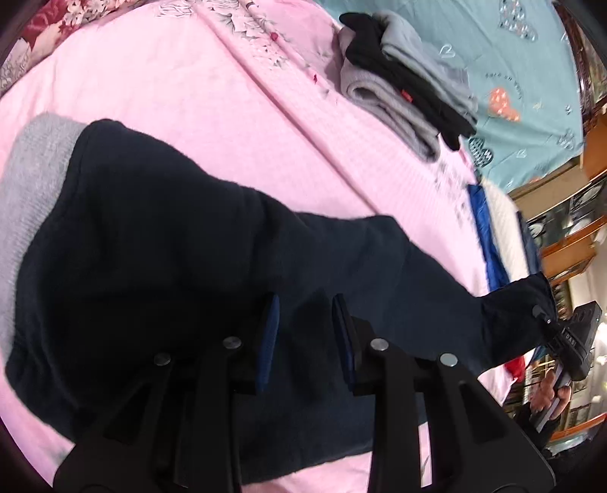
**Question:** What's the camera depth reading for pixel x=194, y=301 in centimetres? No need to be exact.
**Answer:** 10 centimeters

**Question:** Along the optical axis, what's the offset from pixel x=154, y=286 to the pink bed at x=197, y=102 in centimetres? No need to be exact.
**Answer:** 5 centimeters

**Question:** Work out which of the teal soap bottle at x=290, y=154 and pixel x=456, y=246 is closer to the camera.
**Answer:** I'd need a view that shows the teal soap bottle, and this one doesn't.

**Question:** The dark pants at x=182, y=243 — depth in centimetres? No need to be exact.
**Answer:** 10 centimeters

